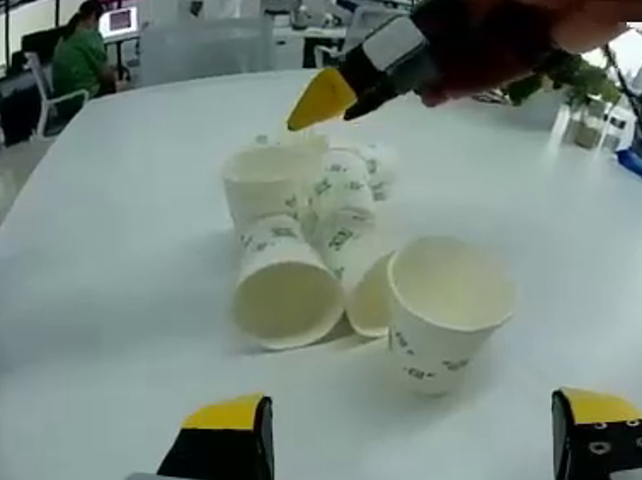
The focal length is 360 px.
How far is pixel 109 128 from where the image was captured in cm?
64.6

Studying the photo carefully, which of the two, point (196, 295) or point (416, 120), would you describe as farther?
point (416, 120)

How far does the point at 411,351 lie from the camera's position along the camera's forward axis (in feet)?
0.60

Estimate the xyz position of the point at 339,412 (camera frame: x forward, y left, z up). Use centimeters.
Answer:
(20.6, -0.7, -10.7)

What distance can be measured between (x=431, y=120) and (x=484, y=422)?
2.088 ft

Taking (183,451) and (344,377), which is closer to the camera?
(183,451)

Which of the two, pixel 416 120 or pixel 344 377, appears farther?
pixel 416 120

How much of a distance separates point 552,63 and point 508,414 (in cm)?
24.5

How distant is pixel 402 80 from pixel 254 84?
0.80m

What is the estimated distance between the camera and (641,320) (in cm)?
23.9

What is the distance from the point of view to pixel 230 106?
72.5cm

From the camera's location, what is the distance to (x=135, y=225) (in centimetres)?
36.8

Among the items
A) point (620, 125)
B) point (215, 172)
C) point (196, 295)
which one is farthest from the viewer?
point (620, 125)

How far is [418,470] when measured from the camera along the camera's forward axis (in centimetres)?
17.1

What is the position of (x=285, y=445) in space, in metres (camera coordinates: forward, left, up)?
(0.189, 0.027, -0.119)

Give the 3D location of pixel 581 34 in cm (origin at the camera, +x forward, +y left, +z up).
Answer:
(14.8, -14.8, 12.6)

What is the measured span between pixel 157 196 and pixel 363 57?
320 millimetres

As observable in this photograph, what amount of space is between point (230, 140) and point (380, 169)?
0.29 meters

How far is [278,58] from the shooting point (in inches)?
103.86

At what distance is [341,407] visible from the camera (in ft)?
0.69

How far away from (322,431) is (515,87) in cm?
81.8

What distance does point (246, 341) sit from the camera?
252mm

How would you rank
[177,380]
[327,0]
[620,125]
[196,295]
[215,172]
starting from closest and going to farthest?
[177,380] < [196,295] < [215,172] < [620,125] < [327,0]
